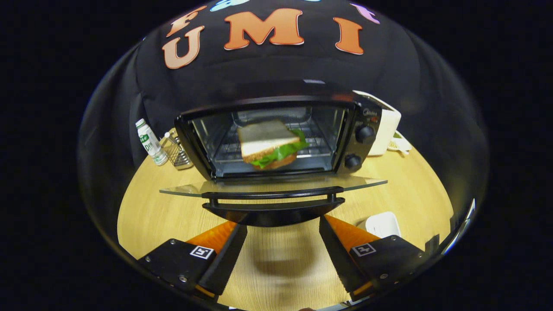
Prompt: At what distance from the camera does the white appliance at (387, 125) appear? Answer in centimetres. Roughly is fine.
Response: 27 cm.

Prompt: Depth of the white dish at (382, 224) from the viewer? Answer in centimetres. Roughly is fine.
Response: 17 cm.

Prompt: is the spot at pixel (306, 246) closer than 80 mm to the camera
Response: Nope.

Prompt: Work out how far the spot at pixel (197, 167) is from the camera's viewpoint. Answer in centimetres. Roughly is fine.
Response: 24 cm.

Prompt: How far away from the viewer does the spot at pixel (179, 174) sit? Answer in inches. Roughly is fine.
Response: 13 in.

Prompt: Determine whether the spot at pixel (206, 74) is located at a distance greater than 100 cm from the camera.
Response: Nope.

